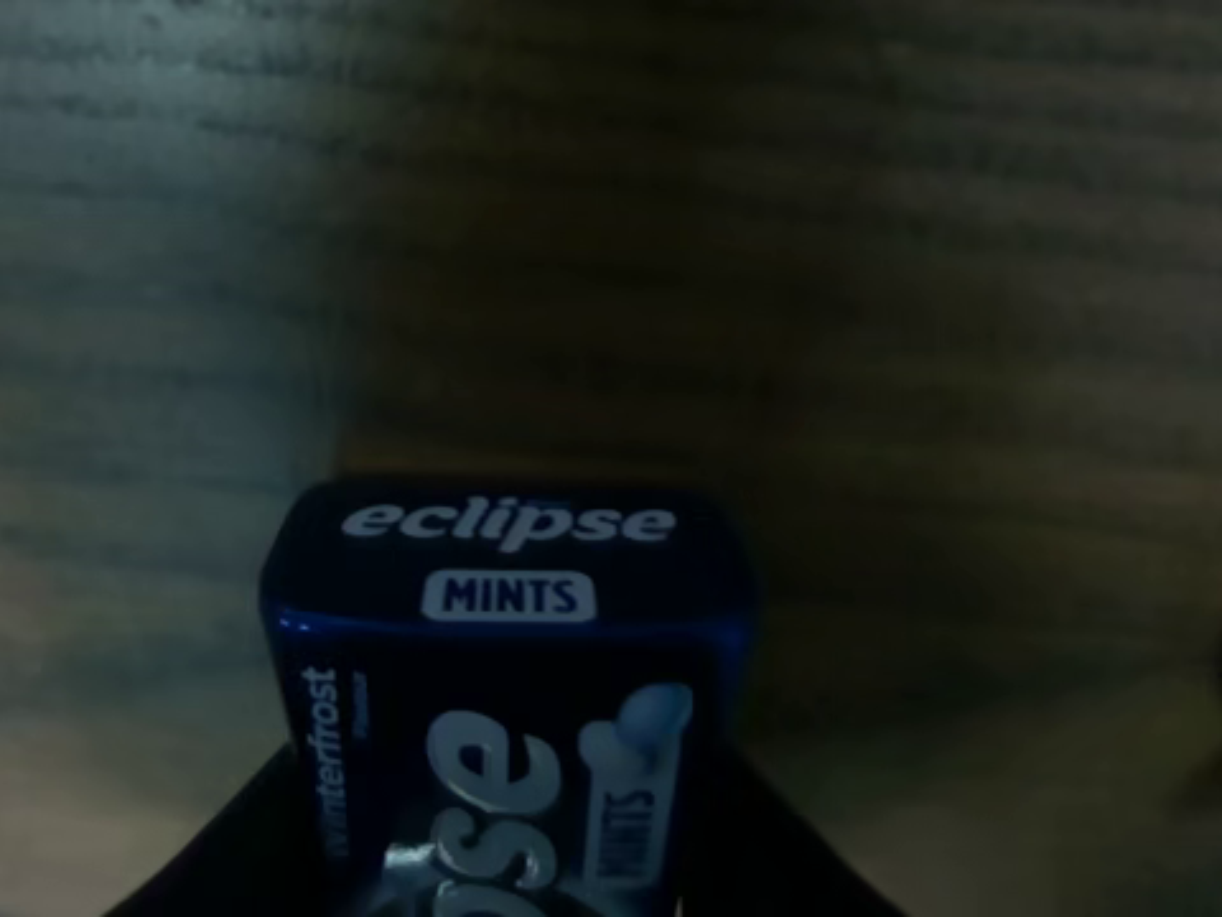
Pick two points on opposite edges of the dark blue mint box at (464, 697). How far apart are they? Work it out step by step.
Physical size ≈ 3.4 cm
Opposite edges: (286, 697), (734, 697)
Size in the image = 734 - 286 = 448 px
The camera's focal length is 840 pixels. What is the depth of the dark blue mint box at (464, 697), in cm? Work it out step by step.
Depth = focal length · physical size / size in the image = 840 · 3.4 / 448 = 6.4 cm
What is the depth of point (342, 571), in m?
0.065
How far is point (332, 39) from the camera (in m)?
0.063
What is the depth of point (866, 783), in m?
0.099
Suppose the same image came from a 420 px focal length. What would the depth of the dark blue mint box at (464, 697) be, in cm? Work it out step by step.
Depth = focal length · physical size / size in the image = 420 · 3.4 / 448 = 3.2 cm
